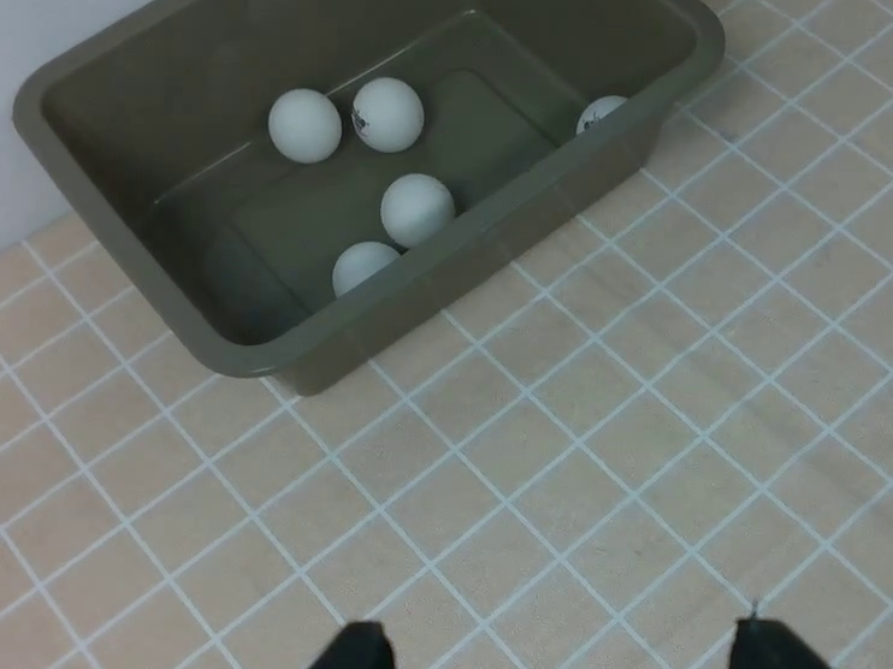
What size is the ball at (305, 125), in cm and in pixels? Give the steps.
True size ~ 3.9 cm
Opposite edges: (280, 151), (330, 101)
Size in the image = sqrt((330 - 280)**2 + (151 - 101)**2) = 71 px
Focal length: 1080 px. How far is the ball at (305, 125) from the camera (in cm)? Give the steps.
Depth = focal length * true size / size in the image = 1080 * 3.9 / 71 = 59.3 cm
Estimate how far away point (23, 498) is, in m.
0.539
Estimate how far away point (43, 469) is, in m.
0.546
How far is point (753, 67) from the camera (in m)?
0.647
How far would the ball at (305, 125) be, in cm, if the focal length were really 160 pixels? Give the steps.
Depth = focal length * true size / size in the image = 160 * 3.9 / 71 = 8.8 cm
